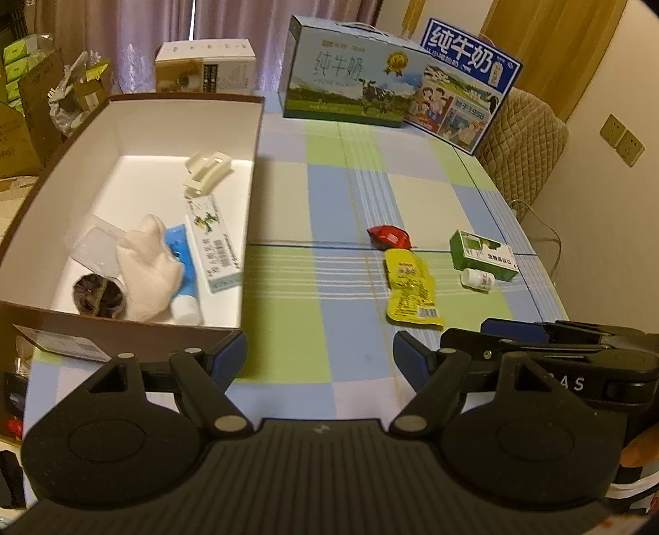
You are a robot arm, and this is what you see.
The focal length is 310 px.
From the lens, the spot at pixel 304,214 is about 41.8 centimeters away.
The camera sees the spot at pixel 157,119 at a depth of 36.9 centimeters.
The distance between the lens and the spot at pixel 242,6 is 97.9 centimeters.
